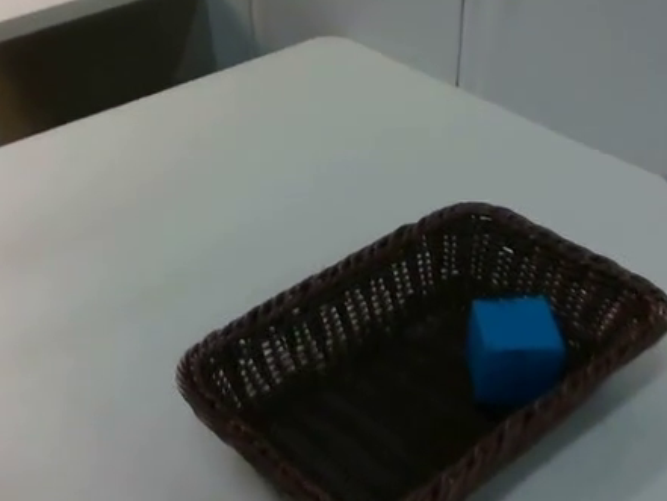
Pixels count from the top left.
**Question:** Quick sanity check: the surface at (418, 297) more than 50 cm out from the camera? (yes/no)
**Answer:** yes

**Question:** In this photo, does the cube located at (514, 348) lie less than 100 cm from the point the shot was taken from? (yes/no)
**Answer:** yes

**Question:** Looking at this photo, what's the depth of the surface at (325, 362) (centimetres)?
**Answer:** 62.8 cm

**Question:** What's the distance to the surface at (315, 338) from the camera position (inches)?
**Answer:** 24.4 in

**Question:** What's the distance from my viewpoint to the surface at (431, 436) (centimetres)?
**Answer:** 57.3 cm

